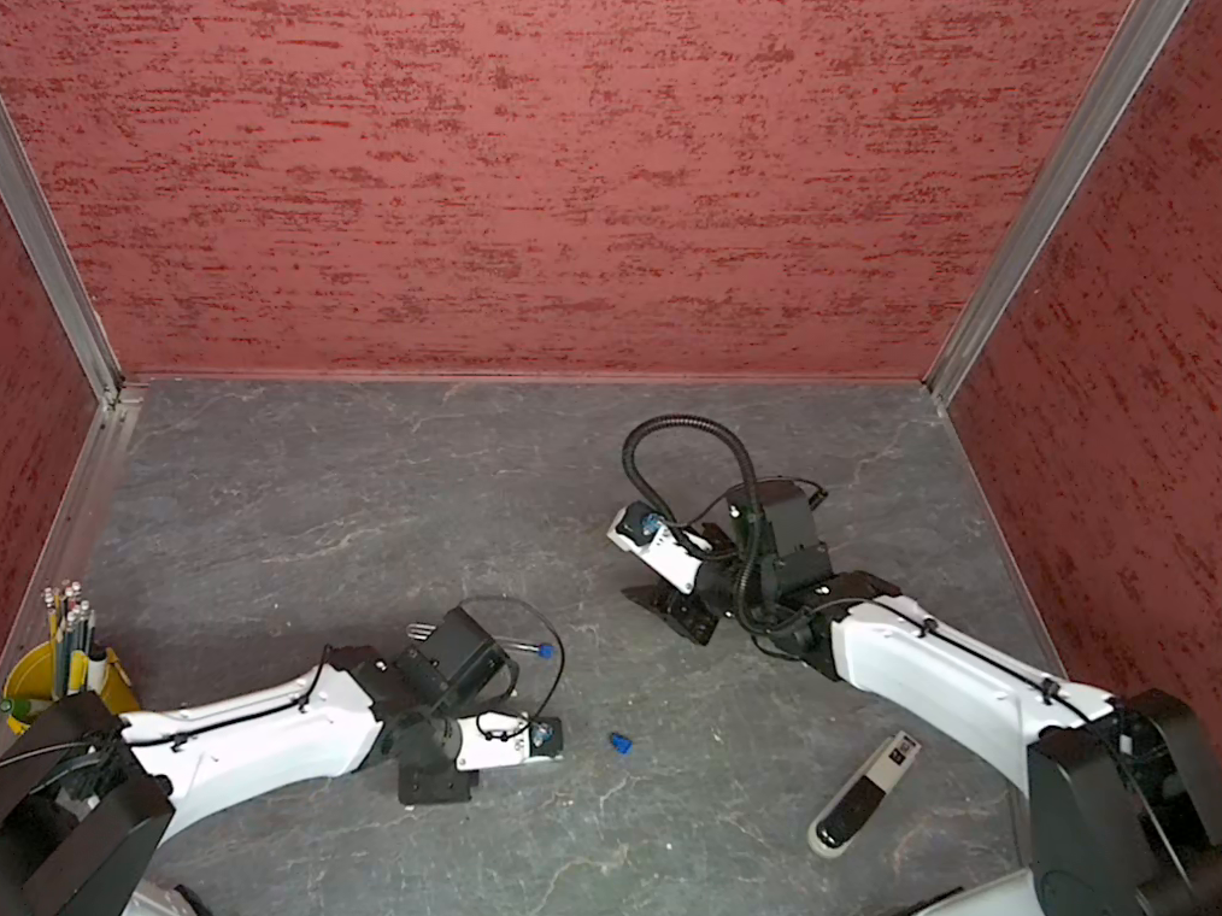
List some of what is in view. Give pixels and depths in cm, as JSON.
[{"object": "pens in cup", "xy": [71, 618], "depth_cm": 80.2}]
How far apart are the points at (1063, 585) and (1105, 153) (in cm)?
48.7
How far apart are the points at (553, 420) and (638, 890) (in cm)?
59.8
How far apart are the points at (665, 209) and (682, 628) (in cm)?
51.2
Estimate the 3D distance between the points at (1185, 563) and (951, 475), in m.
0.30
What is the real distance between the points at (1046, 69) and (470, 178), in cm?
62.3
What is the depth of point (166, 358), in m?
1.25
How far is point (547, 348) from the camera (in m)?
1.23
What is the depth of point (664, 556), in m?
0.79
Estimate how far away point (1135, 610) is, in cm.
91.0
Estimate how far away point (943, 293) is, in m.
1.16
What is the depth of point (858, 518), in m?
1.10
